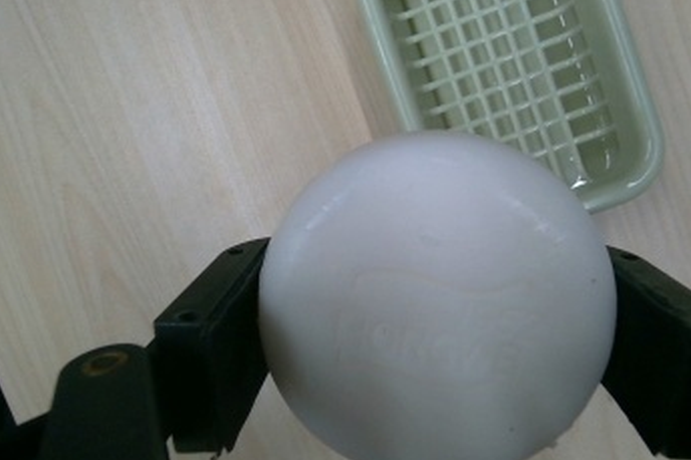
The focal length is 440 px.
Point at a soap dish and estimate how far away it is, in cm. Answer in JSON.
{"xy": [529, 83], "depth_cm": 17.1}
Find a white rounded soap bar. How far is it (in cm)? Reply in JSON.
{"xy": [436, 298], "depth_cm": 6.7}
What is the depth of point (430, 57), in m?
0.17
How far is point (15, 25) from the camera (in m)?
0.20
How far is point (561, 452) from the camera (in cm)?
19.4
